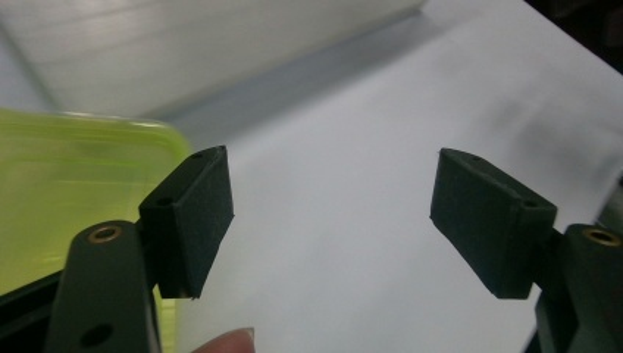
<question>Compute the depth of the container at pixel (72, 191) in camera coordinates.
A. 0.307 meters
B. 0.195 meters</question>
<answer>B</answer>
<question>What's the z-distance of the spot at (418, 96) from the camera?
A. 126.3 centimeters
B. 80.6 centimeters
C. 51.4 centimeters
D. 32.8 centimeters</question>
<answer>D</answer>
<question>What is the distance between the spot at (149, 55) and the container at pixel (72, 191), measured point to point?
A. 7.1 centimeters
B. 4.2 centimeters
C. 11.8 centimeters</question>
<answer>C</answer>
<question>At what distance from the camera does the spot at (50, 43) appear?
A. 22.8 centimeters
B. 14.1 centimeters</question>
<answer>A</answer>
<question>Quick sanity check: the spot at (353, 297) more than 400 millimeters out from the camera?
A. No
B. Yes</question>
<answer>A</answer>
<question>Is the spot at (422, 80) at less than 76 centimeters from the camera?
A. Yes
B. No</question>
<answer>A</answer>
